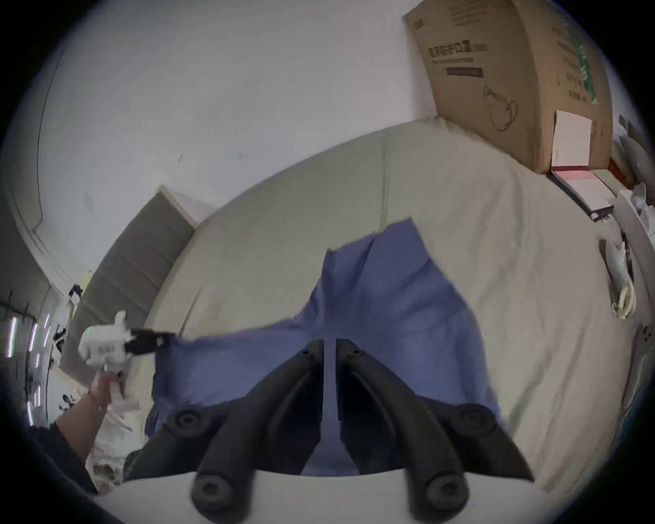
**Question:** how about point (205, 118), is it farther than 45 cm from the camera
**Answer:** yes

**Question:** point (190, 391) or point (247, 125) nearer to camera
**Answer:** point (190, 391)

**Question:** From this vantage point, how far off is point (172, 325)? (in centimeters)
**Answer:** 45.1

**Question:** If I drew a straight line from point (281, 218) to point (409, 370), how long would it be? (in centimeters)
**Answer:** 45.9

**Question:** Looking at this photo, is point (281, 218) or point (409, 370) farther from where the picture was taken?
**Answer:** point (281, 218)

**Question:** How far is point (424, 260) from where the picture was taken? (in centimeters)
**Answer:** 24.5

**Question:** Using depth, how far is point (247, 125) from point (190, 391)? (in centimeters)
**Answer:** 98.2

